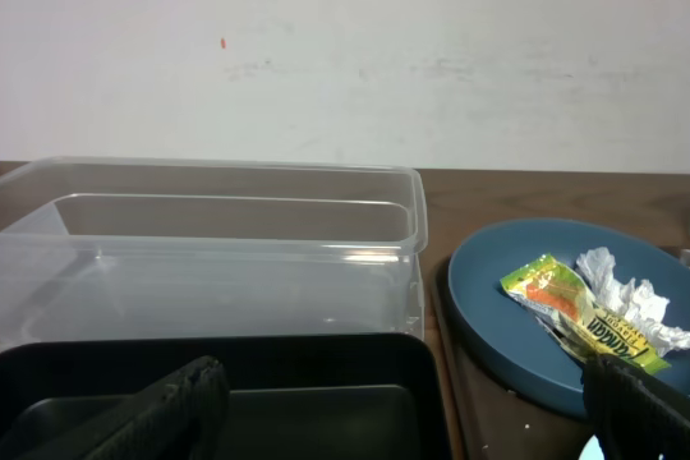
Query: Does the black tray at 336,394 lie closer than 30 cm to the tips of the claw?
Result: Yes.
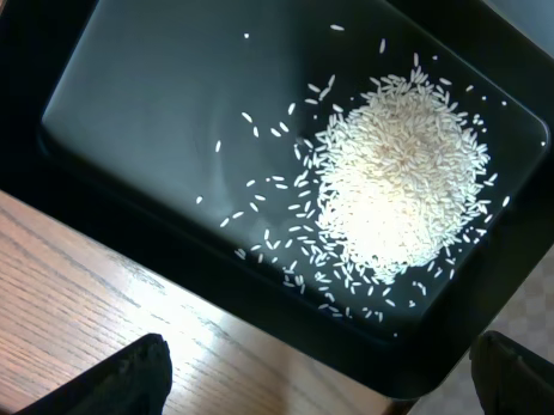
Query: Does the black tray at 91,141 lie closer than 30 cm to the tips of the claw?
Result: Yes.
